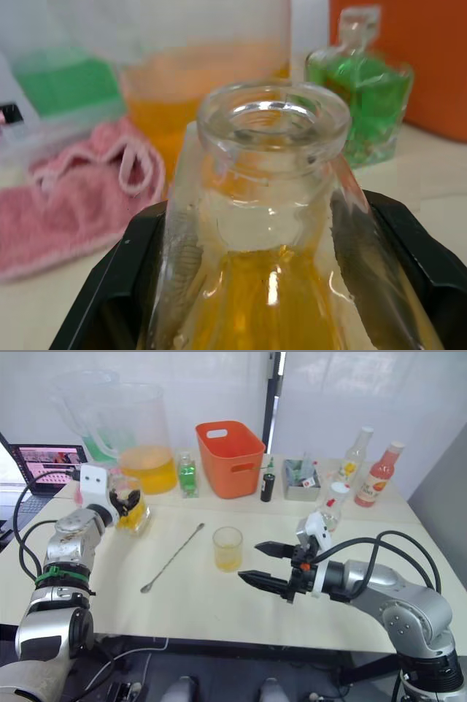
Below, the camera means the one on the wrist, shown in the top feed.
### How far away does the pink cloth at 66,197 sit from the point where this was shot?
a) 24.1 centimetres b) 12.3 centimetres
a

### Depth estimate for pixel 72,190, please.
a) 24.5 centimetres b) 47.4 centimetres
a

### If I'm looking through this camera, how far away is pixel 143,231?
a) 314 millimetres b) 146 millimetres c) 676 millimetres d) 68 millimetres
d

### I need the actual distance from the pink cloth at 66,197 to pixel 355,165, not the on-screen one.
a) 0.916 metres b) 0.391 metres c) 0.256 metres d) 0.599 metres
c

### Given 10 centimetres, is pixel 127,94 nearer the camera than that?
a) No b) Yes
a

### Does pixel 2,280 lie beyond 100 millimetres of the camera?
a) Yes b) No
a

